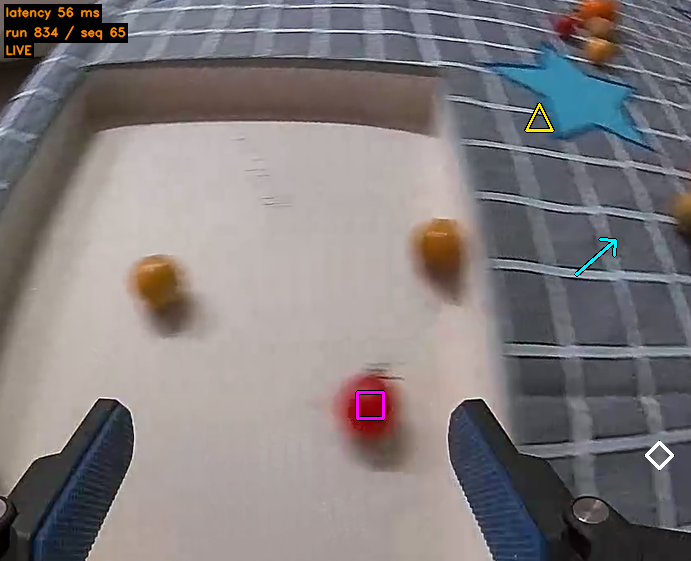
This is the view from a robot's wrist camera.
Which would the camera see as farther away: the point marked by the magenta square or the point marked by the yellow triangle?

The point marked by the yellow triangle is the more distant one.

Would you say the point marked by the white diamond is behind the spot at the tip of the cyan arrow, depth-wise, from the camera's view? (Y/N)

N.

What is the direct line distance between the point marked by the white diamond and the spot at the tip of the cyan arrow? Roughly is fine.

About 11 centimetres apart.

